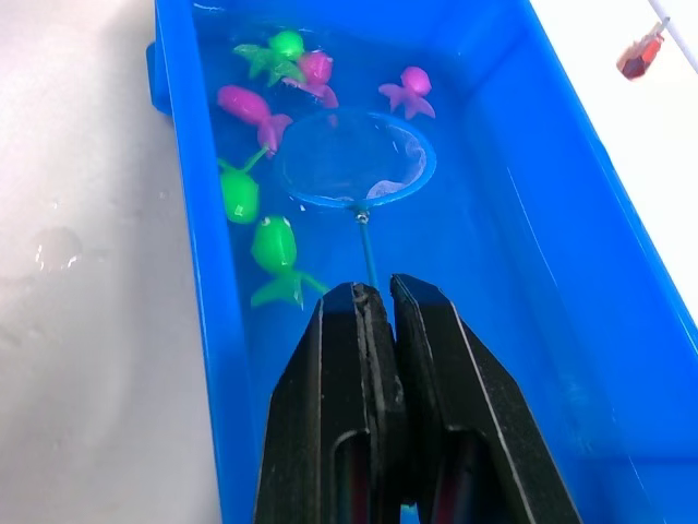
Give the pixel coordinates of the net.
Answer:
[354,162]

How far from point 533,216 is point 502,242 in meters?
0.022

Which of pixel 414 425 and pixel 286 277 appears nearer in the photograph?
pixel 414 425

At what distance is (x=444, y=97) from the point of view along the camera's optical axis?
0.262 metres

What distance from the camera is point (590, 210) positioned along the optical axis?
20.7 cm

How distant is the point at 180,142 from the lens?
130mm

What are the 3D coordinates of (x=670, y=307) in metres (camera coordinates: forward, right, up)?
(0.179, 0.136, -0.020)

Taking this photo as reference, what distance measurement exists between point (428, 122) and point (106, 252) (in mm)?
180

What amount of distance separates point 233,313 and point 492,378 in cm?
7.2

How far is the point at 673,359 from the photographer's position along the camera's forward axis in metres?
0.177

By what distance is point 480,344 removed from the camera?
6.8 cm

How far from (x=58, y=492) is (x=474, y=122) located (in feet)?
0.858

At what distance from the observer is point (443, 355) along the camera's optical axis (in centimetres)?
6.4

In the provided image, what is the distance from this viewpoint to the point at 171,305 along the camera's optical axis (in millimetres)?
170

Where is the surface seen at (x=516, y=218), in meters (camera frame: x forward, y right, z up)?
(0.240, 0.094, 0.024)

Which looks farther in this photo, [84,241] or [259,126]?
[259,126]

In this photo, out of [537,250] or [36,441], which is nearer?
[36,441]

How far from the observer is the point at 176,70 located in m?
0.140
